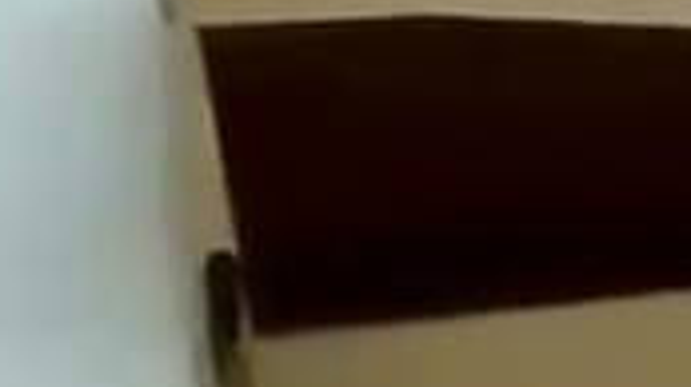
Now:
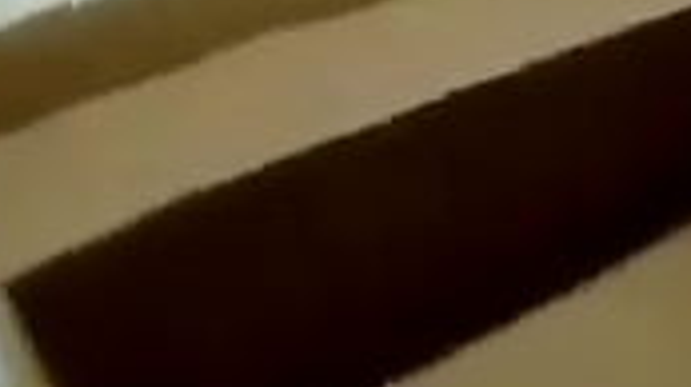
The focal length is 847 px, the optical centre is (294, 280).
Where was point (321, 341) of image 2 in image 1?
[465, 238]
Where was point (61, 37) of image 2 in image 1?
out of view
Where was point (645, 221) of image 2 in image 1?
out of view
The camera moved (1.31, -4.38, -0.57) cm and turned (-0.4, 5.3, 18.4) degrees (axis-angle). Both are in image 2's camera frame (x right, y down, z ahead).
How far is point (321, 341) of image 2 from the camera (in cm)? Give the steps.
In image 1: (465, 238)
Lens distortion: small
Without the rotation = (465, 238) rotated by (0.4, -5.3, -18.4) degrees = (364, 194)
Parallax in y = 194 - 341 = -147 px
Pixels from centre = 194 - 280 = -86 px
Depth = (focal length * move down - pixels from centre * move ahead) / parallax = (847 * (-4.38) - (-86) * (-0.57)) / (-147) = (-3709.86 - 49.02) / (-147) = -3758.88 / (-147) = 25.6 cm
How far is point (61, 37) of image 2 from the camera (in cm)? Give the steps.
In image 1: out of view, so can't triangulate
Depth by eye: about 31.3 cm
